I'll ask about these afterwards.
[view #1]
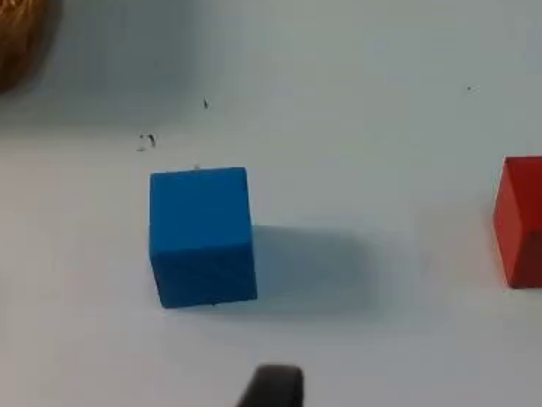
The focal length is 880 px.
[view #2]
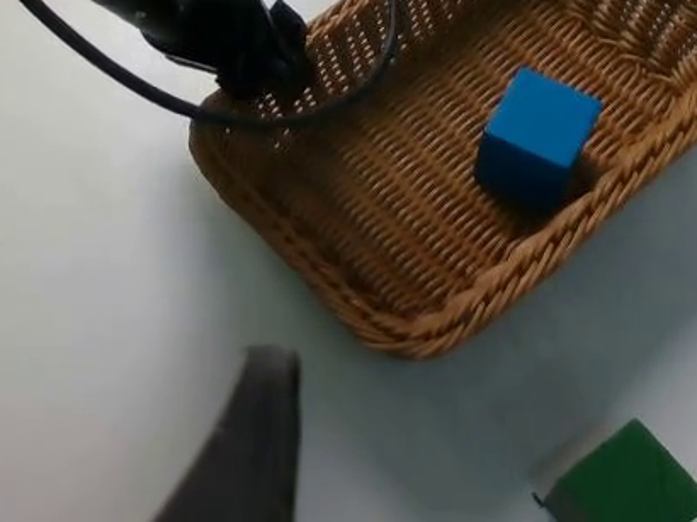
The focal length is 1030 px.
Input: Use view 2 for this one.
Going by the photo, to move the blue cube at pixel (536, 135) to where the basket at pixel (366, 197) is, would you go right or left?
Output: Left.
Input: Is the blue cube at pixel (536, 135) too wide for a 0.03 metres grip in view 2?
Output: Yes.
